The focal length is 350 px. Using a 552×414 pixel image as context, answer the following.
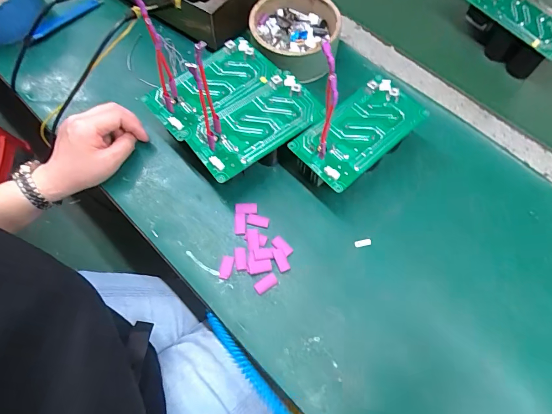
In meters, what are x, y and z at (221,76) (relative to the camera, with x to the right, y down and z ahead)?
(-0.066, -0.160, 0.430)

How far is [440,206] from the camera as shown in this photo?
0.414 metres

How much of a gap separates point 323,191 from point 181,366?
31.4cm

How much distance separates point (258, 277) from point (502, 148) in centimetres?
34.6

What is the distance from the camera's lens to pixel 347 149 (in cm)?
38.8

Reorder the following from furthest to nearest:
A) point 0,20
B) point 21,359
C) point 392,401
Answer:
point 0,20, point 392,401, point 21,359

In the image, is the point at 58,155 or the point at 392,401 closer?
the point at 392,401

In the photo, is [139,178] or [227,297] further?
[139,178]

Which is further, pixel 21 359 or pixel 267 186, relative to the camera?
pixel 267 186

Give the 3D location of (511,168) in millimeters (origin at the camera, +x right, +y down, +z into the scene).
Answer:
(286, -47, 427)

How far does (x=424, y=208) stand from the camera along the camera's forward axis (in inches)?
16.36

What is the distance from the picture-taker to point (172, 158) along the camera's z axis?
1.473 feet

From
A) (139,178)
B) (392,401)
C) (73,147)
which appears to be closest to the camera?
(392,401)

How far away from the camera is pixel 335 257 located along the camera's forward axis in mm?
394

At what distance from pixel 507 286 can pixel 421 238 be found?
0.327 ft

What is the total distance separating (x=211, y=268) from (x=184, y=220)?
0.227 ft

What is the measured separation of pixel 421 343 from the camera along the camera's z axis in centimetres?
35.5

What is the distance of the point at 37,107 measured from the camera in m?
0.469

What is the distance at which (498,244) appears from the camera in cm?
39.0

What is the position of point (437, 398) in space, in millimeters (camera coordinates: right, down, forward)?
(153, 181, 333)

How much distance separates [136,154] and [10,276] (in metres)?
0.236

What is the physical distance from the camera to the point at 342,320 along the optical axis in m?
0.368

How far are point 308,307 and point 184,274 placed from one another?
0.138 meters
